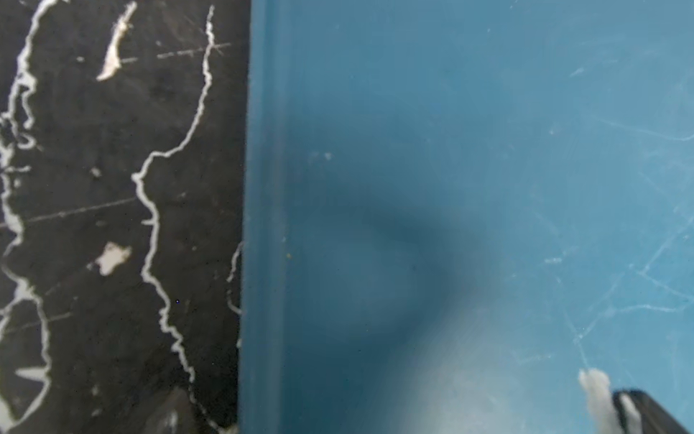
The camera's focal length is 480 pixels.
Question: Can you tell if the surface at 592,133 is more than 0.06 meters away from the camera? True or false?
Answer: True.

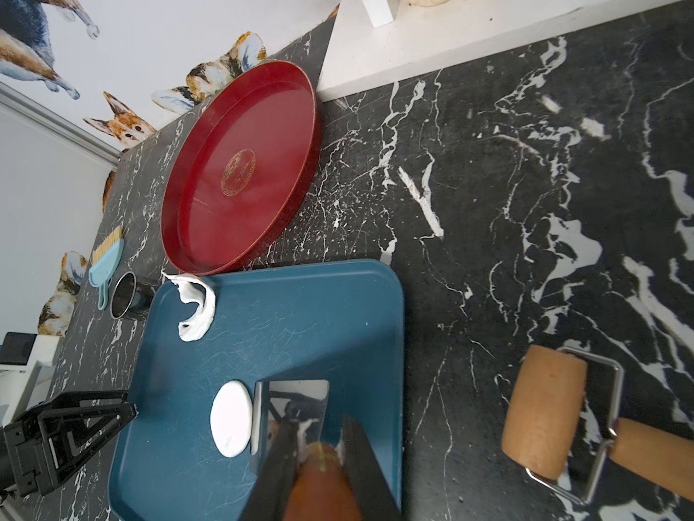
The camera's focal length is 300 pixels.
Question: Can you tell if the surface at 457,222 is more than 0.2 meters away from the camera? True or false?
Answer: True.

